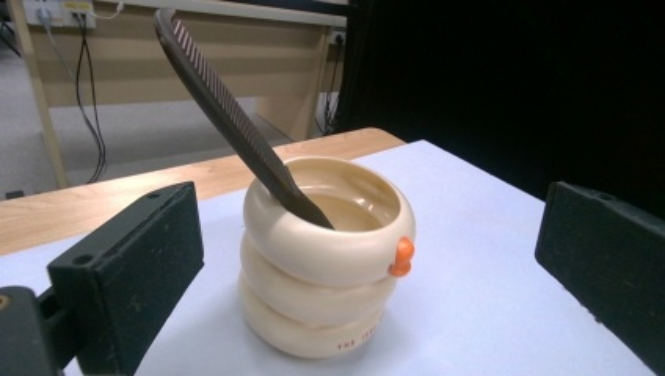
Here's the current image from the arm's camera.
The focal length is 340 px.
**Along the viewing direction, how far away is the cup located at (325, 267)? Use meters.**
The cup located at (325, 267) sits about 0.170 m away.

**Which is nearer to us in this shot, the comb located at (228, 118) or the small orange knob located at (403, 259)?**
The comb is closer to the camera.

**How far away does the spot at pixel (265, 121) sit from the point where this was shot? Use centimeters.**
I'd estimate 215.2 cm.

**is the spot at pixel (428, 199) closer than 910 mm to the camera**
Yes.

